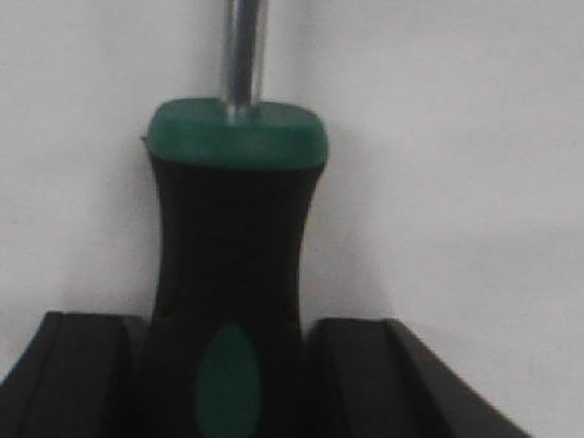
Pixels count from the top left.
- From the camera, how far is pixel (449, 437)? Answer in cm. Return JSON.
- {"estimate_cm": 8.0}
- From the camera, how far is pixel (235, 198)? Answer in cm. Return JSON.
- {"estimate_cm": 9.2}
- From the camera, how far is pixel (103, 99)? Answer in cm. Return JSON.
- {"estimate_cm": 10.8}
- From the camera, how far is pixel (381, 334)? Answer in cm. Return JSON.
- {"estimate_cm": 10.6}
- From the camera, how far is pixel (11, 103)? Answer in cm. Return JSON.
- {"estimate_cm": 10.8}
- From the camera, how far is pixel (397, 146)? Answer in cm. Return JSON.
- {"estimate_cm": 11.5}
